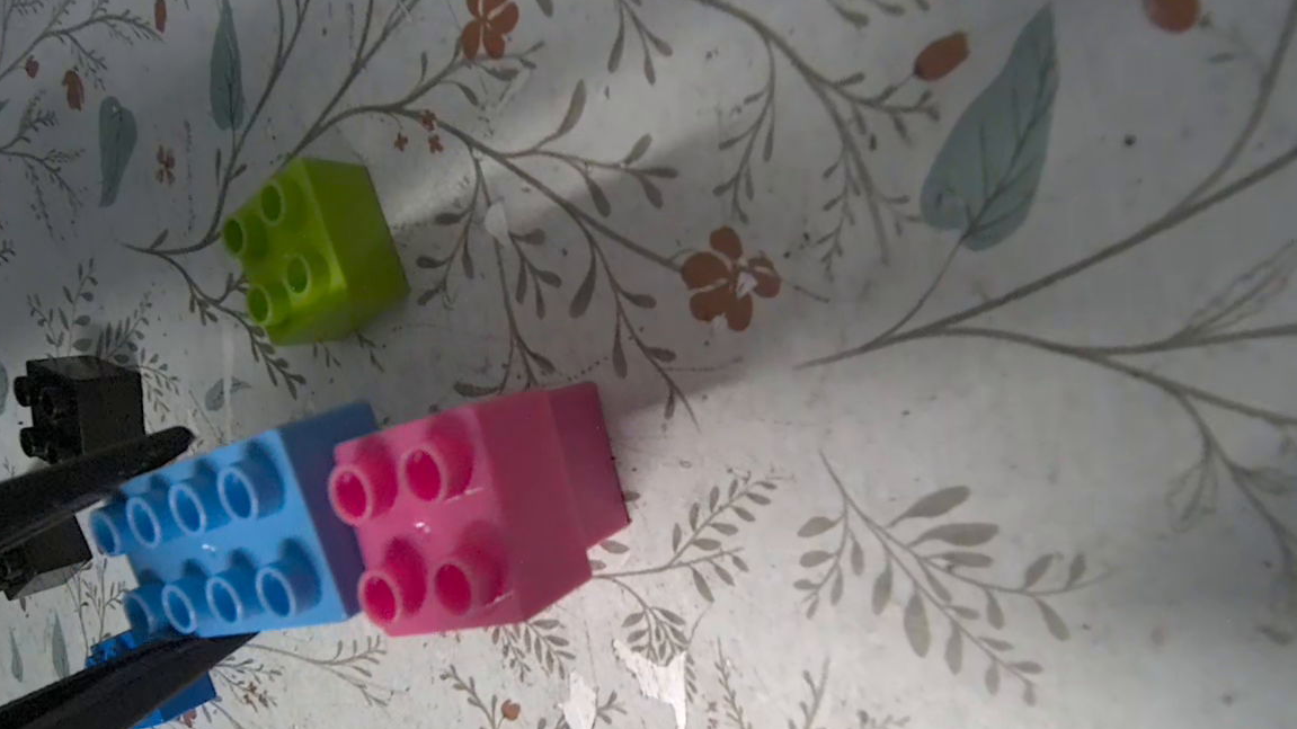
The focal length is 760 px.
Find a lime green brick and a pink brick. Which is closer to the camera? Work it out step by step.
Lime green brick: pixel (305, 240), depth ≈ 17.5 cm
Pink brick: pixel (479, 498), depth ≈ 11.6 cm
Compare the depths: 11.6 < 17.5
Closer to the camera: pink brick
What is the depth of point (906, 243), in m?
0.131
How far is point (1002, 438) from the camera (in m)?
0.130
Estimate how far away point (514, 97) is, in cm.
16.3
